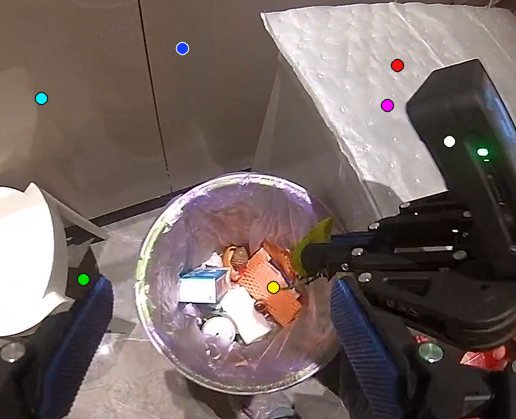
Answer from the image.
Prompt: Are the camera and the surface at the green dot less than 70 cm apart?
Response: no

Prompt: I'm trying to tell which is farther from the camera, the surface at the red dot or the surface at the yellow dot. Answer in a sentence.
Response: The surface at the yellow dot is more distant.

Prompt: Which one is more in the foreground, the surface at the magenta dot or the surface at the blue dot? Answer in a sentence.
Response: I'd say the surface at the magenta dot.

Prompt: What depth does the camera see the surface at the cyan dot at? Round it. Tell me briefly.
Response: Depth: 42 cm.

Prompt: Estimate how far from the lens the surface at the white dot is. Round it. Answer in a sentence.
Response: I'd estimate 10 cm.

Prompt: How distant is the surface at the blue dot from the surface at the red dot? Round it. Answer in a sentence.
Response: The distance is about 30 cm.

